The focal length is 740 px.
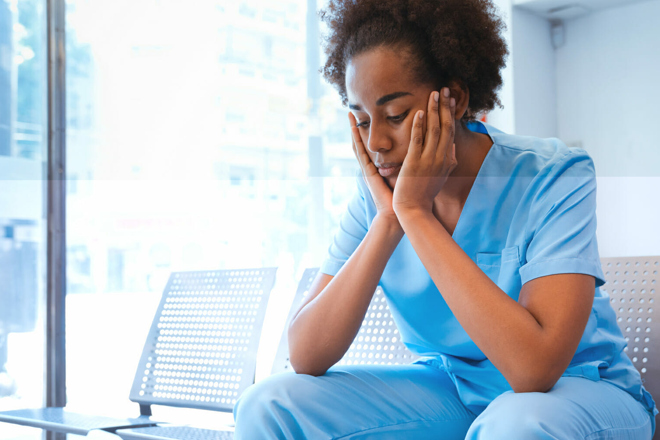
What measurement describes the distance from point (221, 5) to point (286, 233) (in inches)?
42.1

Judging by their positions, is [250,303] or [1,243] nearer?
[250,303]

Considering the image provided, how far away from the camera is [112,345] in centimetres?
289

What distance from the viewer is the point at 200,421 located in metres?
3.15

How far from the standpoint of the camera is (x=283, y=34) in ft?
11.8

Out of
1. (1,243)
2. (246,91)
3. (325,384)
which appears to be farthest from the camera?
(246,91)

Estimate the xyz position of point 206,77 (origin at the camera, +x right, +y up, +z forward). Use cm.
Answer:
(-53, 62, 326)

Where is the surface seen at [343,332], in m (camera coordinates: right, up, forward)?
(0.02, -0.18, 1.22)

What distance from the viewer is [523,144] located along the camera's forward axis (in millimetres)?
1300

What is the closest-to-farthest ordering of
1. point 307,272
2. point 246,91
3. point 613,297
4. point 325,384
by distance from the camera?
point 325,384 < point 613,297 < point 307,272 < point 246,91

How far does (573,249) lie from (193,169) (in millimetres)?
2317

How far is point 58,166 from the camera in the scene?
2.72 metres

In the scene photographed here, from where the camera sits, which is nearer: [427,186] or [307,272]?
[427,186]

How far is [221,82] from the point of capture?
10.8 ft

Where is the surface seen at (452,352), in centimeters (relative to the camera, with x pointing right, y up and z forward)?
(22, -23, 130)

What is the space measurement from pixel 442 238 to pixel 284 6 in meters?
2.70

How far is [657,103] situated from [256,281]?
104 inches

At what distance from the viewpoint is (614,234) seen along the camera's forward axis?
3.84 m

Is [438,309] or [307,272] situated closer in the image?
[438,309]

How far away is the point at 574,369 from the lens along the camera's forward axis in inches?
45.4

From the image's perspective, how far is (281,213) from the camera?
11.4ft

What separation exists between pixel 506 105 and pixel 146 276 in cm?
211

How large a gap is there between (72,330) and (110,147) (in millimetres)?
700
